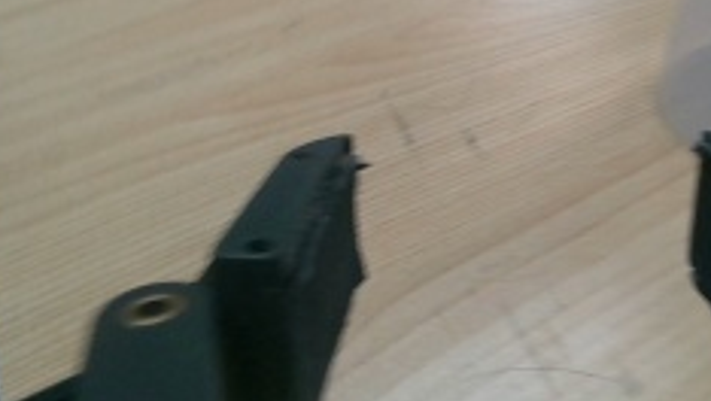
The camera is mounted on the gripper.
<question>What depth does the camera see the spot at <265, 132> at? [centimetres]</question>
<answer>approximately 26.1 cm</answer>
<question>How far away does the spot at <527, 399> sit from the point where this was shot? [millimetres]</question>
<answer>approximately 192 mm</answer>
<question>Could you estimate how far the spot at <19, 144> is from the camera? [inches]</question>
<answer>approximately 10.9 in</answer>
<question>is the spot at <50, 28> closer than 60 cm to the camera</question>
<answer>yes</answer>
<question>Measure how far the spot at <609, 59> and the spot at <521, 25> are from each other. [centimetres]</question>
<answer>approximately 4.1 cm</answer>
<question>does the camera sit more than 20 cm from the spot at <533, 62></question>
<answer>yes</answer>
